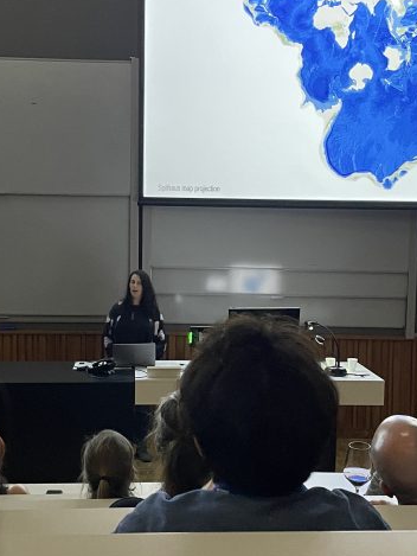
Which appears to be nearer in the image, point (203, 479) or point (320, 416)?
point (320, 416)

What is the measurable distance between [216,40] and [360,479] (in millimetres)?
3640

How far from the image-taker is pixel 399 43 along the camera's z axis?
5.78m

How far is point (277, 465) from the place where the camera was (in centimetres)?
135

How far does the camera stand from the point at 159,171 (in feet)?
19.3

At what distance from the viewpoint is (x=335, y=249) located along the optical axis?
612cm

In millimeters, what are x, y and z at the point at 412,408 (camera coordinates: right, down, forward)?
(1356, 866, 6100)

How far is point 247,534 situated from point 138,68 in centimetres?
560

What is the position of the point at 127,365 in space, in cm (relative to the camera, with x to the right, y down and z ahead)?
(-45, 48, 503)

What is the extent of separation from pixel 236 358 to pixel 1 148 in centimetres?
475

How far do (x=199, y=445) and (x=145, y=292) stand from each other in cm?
410

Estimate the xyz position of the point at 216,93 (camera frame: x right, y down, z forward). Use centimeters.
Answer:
(5, -117, 583)

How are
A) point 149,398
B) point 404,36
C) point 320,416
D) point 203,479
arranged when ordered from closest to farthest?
point 320,416 → point 203,479 → point 149,398 → point 404,36

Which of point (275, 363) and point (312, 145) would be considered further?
point (312, 145)

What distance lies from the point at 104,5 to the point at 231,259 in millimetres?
1875

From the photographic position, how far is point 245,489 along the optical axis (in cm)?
137

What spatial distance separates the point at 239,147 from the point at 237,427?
4617 millimetres

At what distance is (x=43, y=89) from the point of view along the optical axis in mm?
5946

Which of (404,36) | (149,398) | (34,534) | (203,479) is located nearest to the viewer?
(34,534)

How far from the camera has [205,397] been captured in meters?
1.42

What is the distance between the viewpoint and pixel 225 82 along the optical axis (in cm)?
583

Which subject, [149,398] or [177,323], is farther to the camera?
[177,323]

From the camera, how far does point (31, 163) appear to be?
5.94 meters
